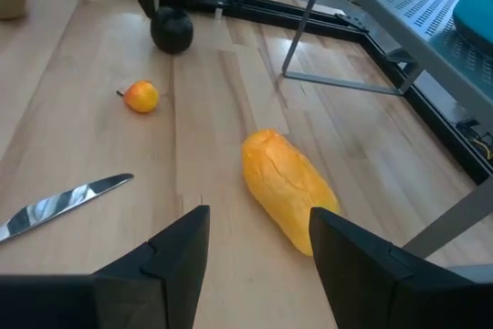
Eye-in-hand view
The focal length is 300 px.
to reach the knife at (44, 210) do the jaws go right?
nope
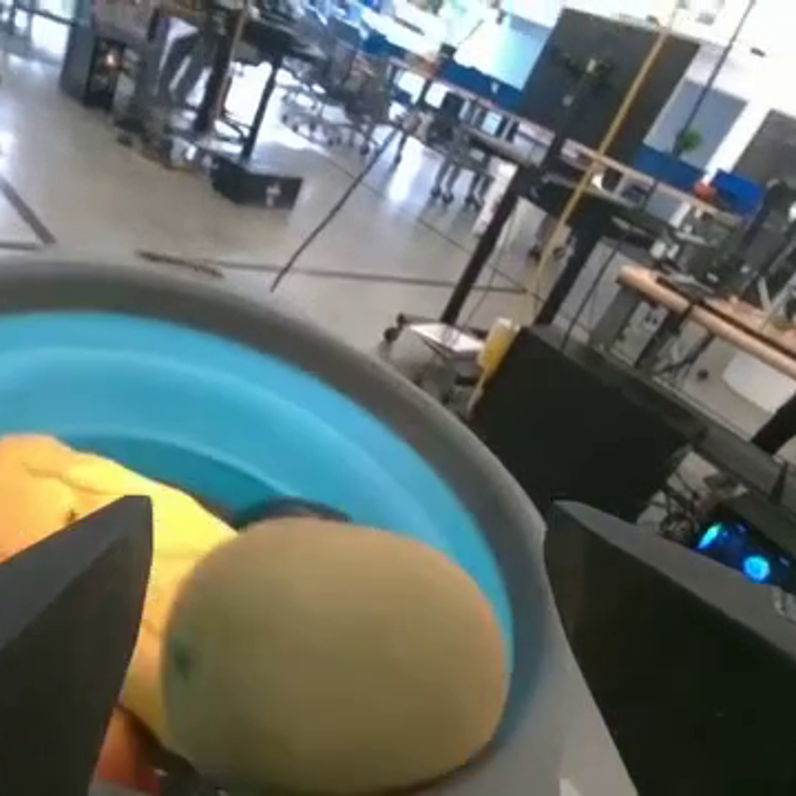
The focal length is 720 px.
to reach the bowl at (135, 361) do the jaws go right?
nope
